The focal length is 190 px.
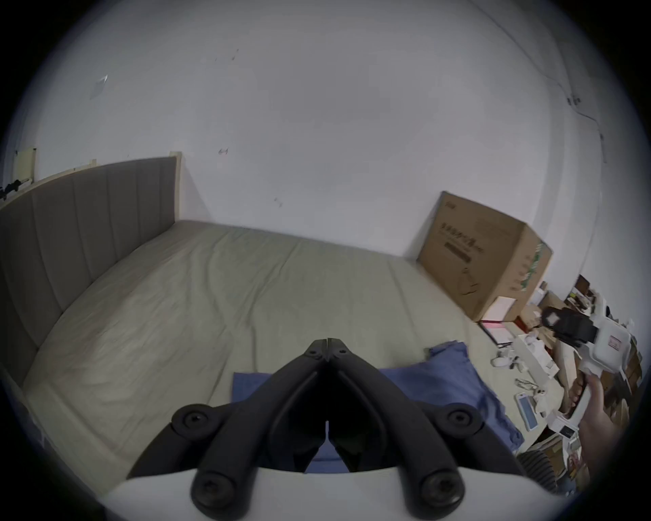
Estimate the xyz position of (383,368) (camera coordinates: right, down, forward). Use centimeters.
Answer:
(13.7, 25.5, 39.9)

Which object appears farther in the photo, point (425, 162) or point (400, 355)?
point (425, 162)

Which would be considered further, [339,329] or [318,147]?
[318,147]

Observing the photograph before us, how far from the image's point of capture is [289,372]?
0.246 ft

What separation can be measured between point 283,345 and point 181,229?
79.8 cm

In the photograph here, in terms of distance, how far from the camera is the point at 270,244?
857mm

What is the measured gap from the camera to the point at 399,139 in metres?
0.851

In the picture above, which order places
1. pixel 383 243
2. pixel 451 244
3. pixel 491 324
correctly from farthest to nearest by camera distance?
pixel 383 243, pixel 451 244, pixel 491 324

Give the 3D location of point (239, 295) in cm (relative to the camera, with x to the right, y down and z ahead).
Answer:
(-24.4, 9.6, 50.8)

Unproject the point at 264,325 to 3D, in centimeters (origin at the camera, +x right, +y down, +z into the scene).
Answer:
(-14.8, 15.6, 43.9)

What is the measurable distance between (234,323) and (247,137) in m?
0.851

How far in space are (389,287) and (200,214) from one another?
1036 mm

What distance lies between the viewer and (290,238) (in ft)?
3.200

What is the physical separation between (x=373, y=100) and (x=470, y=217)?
2.552 ft

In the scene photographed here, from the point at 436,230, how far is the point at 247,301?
109.8 cm

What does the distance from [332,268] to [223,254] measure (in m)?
0.441

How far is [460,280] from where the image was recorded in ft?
2.677

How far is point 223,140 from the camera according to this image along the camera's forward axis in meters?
0.751

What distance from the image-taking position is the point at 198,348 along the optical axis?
322 millimetres

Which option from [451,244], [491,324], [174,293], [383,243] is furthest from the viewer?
[383,243]

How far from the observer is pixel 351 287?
69.5 cm

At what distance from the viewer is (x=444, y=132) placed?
0.832 meters
